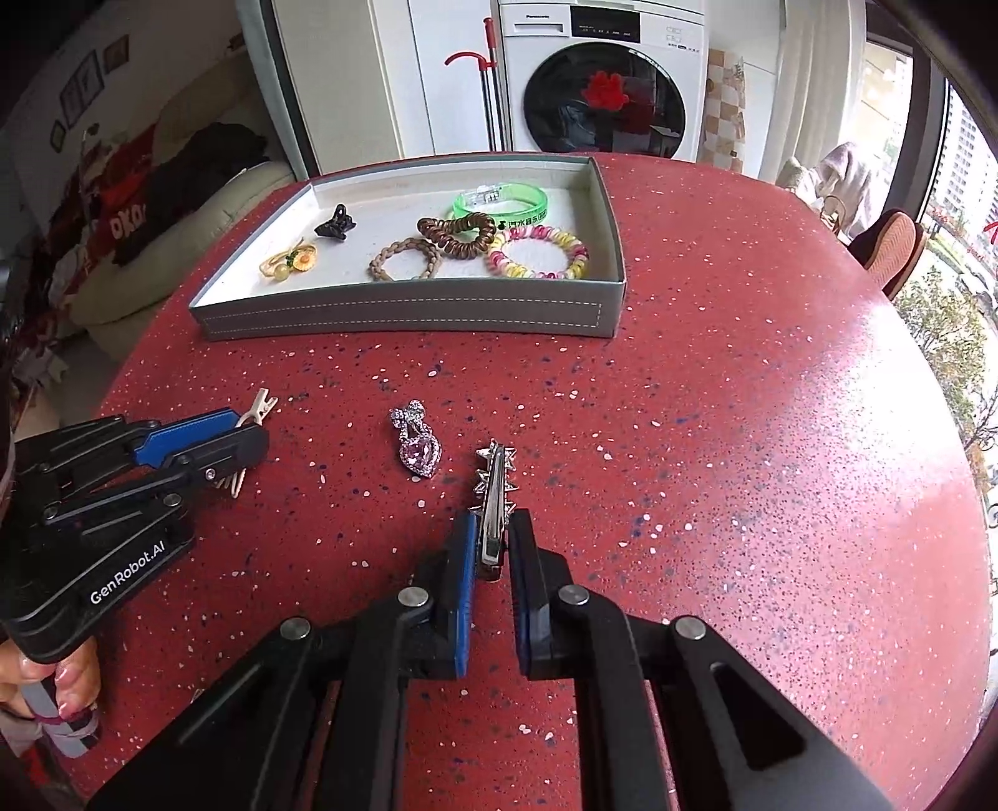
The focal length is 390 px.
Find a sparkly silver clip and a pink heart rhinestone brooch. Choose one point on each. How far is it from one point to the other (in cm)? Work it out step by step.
Sparkly silver clip: pixel (493, 511), depth ≈ 13.3 cm
Pink heart rhinestone brooch: pixel (421, 448), depth ≈ 16.2 cm
Offset in the image plane ≈ 3.7 cm
Depth offset = 16.2 - 13.3 = 2.9 cm
Total distance = √(offset in the image plane² + depth offset²) = √(3.7² + 2.9²) = 4.7 cm
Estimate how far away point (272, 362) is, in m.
0.214
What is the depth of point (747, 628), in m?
0.109
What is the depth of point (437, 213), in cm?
28.9
